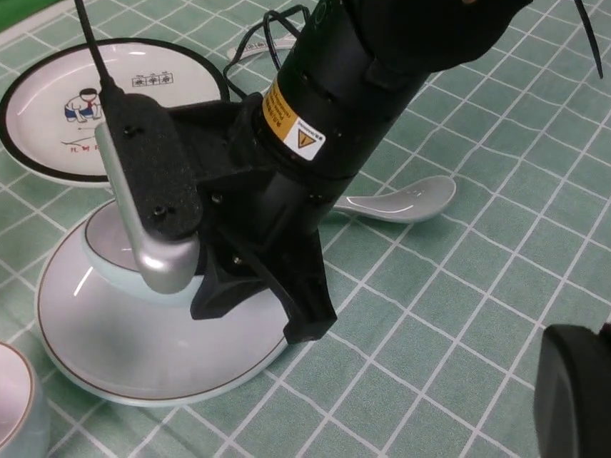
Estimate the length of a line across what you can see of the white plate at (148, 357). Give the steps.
Actual size ≈ 15.8 cm
Edge pixels: (38, 291), (260, 371)
Size in pixels = √((260 − 38)² + (371 − 291)²) = 236 px
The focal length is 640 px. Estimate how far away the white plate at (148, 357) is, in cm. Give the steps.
Distance from the camera = focal length × actual size / size in pixels = 640 × 15.8 / 236 = 42.8 cm
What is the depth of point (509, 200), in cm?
53.4
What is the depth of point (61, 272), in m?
0.439
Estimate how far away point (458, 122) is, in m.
0.597
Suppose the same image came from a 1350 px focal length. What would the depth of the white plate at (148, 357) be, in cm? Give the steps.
Distance from the camera = focal length × actual size / size in pixels = 1350 × 15.8 / 236 = 90.4 cm
